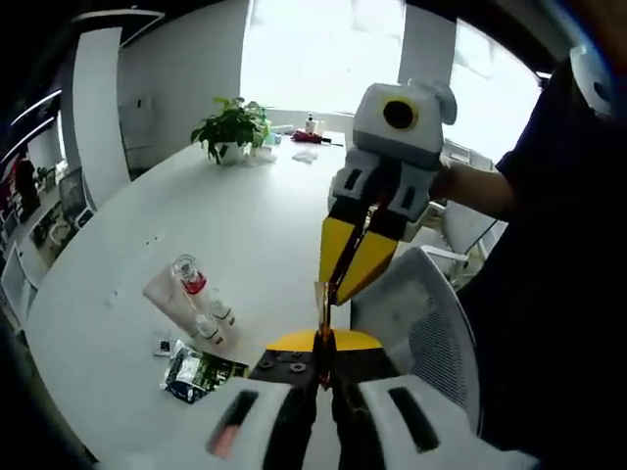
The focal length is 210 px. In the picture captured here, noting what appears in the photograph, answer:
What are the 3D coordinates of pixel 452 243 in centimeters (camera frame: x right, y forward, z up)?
(81.5, 105.8, -4.8)

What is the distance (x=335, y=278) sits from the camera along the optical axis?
12.8cm

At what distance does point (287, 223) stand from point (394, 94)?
523 mm

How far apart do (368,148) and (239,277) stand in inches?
15.76

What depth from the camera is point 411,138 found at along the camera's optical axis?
13.7 centimetres

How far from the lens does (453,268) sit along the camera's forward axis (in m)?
1.025

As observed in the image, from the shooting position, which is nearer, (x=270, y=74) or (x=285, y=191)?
(x=285, y=191)

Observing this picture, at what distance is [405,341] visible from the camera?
11.98 inches

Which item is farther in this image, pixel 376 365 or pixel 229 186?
pixel 229 186

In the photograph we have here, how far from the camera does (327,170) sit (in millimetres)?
968

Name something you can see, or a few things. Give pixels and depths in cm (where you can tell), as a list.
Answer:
- white table [265,216]: 63.5 cm
- potted plant [228,124]: 79.4 cm
- clear pouch [174,295]
- dark printed packet [202,369]: 26.9 cm
- red cap [194,285]: 27.3 cm
- grey mesh chair [421,323]

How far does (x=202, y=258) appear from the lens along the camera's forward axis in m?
0.475

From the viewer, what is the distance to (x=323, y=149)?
1.250m

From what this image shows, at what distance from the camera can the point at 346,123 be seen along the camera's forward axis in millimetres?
2053

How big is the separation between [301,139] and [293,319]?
50.93 inches

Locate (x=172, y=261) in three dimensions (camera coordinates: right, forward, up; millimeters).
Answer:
(-383, 449, -71)

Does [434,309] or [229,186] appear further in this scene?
[229,186]

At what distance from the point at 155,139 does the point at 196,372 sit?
132.60 inches
